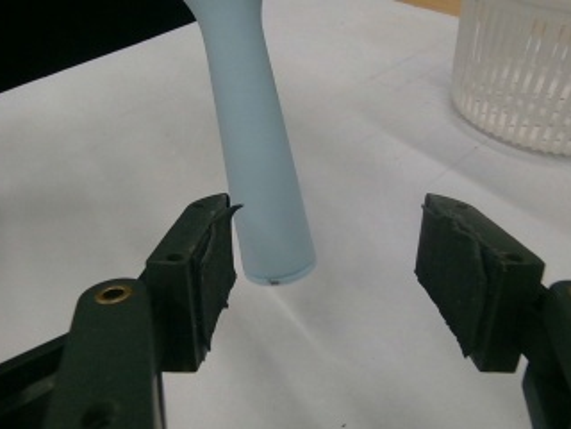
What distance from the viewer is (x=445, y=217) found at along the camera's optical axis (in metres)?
0.092

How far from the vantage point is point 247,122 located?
0.459 feet

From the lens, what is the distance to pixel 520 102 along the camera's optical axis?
0.228 m

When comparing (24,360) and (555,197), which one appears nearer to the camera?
(24,360)

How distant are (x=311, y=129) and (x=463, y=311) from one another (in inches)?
8.97

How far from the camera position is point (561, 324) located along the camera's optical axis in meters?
0.063

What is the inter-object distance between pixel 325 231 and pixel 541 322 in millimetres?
156

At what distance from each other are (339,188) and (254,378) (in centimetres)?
12.5

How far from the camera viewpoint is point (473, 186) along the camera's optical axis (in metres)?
0.231

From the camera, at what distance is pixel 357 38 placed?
0.394 m

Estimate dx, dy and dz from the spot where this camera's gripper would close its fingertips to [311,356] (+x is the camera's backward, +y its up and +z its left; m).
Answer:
(-0.063, -0.058, 0.000)

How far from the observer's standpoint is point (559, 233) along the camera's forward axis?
0.200 meters

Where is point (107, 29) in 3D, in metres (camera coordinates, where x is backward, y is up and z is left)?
(-0.626, 0.296, 0.285)

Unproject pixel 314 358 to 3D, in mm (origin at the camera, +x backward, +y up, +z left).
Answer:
(-174, -64, -13)

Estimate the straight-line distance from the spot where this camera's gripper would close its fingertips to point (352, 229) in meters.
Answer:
0.113

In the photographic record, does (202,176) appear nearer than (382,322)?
No

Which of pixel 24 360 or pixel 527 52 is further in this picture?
pixel 527 52

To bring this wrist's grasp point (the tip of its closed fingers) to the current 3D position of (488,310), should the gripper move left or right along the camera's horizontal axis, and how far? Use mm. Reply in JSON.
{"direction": "right", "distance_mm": 29}

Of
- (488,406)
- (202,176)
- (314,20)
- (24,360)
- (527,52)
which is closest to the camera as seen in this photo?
(24,360)

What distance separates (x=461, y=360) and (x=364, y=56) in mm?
293

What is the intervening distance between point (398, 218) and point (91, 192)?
0.691 ft

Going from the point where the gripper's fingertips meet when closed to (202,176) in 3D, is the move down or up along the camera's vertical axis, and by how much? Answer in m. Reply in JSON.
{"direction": "up", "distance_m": 0.033}

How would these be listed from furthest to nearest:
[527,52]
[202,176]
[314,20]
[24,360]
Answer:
1. [314,20]
2. [202,176]
3. [527,52]
4. [24,360]

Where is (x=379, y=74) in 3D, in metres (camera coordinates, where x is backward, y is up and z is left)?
(-0.339, 0.123, -0.083)

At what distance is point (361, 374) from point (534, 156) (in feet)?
0.594

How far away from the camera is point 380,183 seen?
0.800ft

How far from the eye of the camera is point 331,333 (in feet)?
0.593
